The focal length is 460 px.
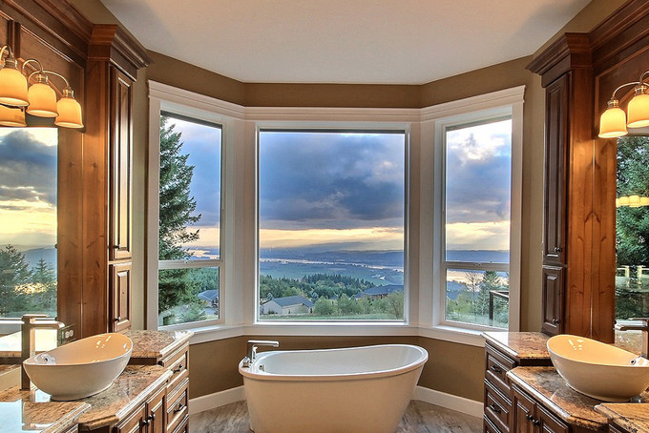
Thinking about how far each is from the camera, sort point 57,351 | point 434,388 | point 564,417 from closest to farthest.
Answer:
point 564,417
point 57,351
point 434,388

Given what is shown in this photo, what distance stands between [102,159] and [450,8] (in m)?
2.24

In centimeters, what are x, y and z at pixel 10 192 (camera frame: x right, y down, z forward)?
(-138, -10, 205)

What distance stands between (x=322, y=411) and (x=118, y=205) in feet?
6.36

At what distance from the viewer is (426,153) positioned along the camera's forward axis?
416 cm

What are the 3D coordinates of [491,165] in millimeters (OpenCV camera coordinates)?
(1414, -424, 3839)

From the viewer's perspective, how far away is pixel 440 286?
13.5ft

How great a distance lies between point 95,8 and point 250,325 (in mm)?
2684

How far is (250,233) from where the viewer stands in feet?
13.7

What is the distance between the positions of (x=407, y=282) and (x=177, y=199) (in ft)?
7.10

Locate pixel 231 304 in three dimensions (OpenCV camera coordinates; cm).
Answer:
(-84, 80, 410)

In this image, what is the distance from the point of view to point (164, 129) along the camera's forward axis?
3.78 metres

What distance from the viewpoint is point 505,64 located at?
3669 mm

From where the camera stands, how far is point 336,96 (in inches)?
166

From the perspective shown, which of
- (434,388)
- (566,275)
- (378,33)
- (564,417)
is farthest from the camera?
(434,388)

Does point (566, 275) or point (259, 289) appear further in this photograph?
point (259, 289)

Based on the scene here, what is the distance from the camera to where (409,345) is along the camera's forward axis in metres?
3.79

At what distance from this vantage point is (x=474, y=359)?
3743mm

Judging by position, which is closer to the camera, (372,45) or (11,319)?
(11,319)

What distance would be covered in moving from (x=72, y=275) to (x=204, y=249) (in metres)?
1.55

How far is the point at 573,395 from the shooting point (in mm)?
1926

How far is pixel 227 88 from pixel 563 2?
2.67m
